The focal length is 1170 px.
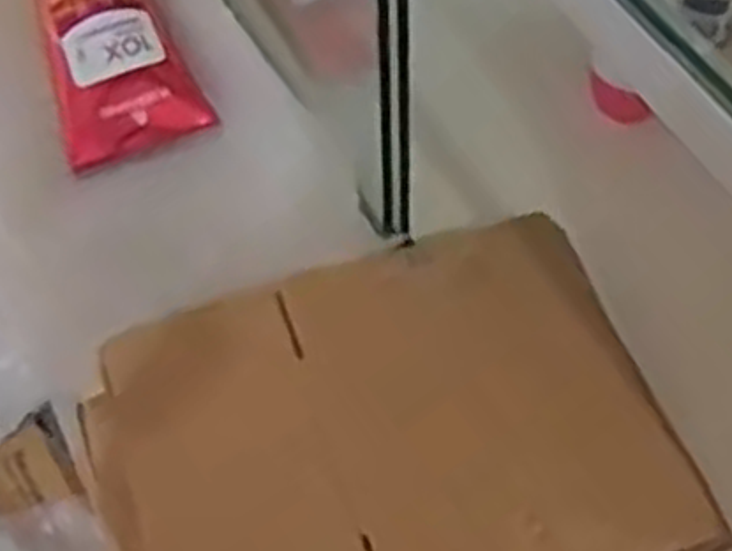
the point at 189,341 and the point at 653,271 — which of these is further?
the point at 653,271

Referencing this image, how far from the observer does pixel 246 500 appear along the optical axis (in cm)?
44.4

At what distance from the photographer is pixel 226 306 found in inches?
19.22

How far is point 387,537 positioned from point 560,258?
14.8 centimetres

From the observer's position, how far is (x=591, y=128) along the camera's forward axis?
1.971ft

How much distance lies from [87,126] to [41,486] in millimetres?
858

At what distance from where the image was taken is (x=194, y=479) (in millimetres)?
449

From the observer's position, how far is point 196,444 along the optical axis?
457mm

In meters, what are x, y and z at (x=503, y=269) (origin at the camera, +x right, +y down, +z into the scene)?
(0.059, -0.003, 0.500)

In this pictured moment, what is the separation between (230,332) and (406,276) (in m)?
0.08

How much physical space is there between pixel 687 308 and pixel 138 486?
0.876 feet

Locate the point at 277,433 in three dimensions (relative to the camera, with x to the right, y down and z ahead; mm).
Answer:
(-34, 61, 456)

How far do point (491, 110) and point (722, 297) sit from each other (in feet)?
0.50

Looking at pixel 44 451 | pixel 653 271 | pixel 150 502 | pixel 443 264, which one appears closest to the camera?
pixel 150 502

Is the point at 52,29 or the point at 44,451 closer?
the point at 52,29

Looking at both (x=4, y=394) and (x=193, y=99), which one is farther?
(x=4, y=394)

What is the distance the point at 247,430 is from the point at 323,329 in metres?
0.05

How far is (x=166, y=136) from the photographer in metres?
0.57

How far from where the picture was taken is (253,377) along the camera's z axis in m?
0.47

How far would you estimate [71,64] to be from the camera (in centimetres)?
58.6

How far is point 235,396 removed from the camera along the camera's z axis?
0.47 metres

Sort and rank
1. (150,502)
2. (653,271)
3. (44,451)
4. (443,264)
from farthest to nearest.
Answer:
(44,451) → (653,271) → (443,264) → (150,502)

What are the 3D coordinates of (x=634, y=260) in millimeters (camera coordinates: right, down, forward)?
(129, -7, 566)
